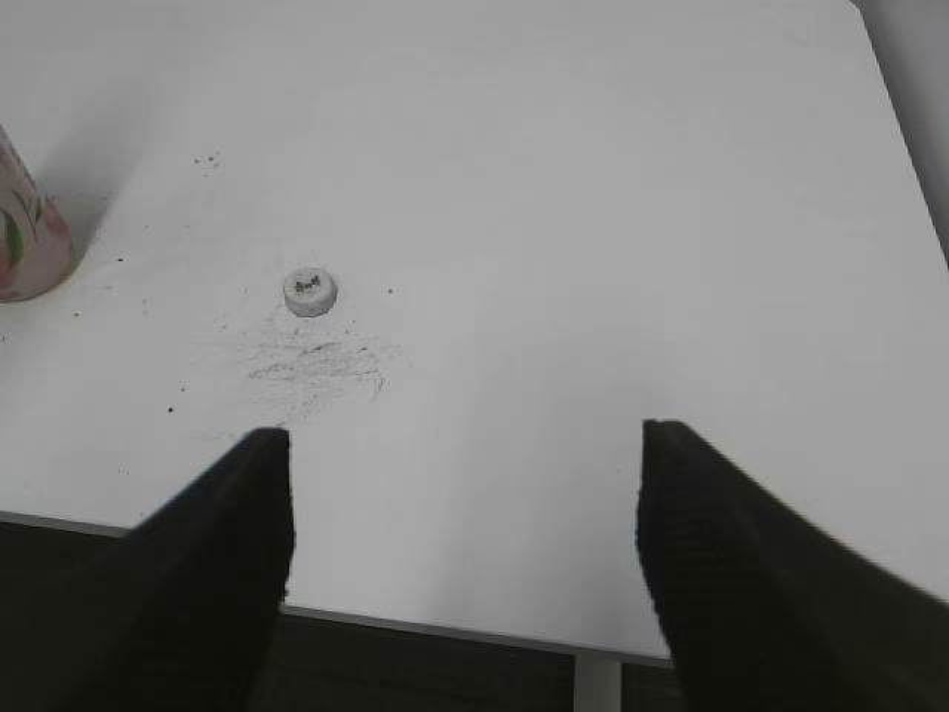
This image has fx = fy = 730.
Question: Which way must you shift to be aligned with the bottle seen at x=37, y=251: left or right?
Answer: left

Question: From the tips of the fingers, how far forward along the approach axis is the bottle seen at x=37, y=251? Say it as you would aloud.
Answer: twelve inches

